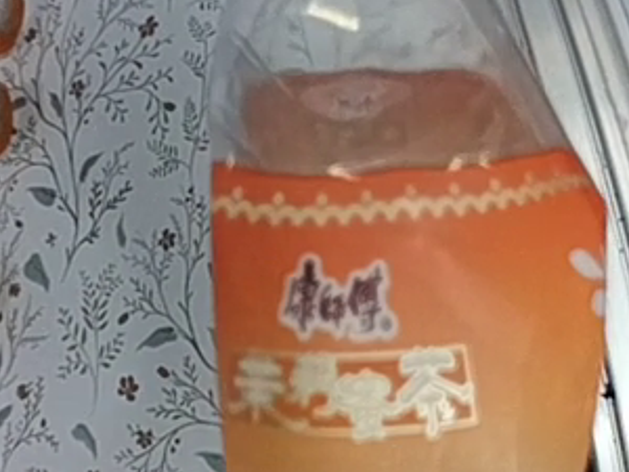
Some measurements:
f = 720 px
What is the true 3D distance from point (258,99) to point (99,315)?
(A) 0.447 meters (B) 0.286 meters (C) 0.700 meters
A
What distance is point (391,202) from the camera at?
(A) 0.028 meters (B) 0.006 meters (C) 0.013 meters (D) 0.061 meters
D
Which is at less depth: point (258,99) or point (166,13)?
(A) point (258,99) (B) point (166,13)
A
